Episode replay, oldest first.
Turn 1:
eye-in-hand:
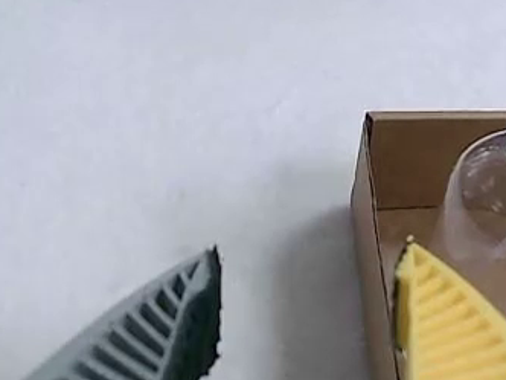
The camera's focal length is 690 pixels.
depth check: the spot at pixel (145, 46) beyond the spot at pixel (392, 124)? yes
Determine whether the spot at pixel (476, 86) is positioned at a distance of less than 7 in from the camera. no
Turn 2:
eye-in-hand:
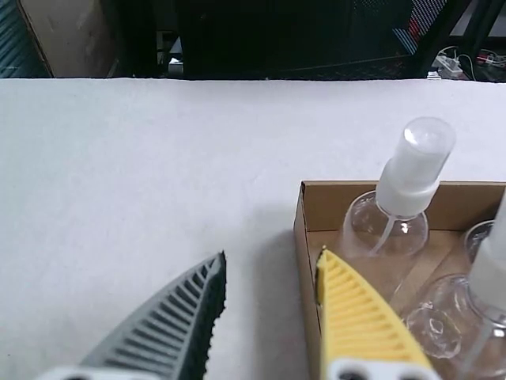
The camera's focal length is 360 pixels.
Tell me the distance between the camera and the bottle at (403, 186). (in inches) 6.0
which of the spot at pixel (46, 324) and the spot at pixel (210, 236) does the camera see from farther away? spot at pixel (210, 236)
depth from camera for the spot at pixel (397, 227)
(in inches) 6.7
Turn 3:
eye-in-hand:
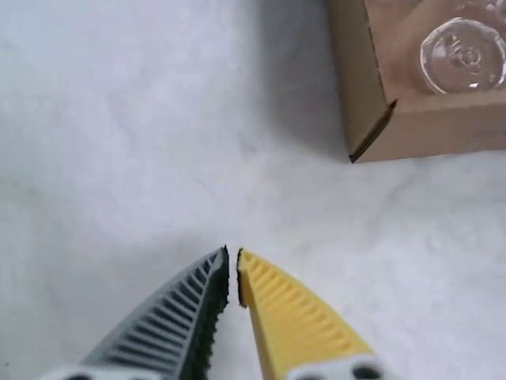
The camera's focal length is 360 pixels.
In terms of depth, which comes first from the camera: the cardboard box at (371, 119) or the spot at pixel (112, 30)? cardboard box at (371, 119)
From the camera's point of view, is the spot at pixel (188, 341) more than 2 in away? yes
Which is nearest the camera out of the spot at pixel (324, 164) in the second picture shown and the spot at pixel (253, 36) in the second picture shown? spot at pixel (324, 164) in the second picture shown
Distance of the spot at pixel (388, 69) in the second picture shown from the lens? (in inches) 26.7
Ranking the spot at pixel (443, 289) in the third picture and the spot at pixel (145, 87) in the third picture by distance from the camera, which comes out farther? spot at pixel (145, 87) in the third picture
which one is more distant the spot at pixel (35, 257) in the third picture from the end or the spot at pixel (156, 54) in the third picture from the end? spot at pixel (156, 54) in the third picture from the end
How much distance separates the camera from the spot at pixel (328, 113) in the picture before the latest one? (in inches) 15.9
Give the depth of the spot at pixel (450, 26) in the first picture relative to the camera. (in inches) 14.7
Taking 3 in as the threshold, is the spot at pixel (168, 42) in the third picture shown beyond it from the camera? yes
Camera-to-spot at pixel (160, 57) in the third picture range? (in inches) 8.1
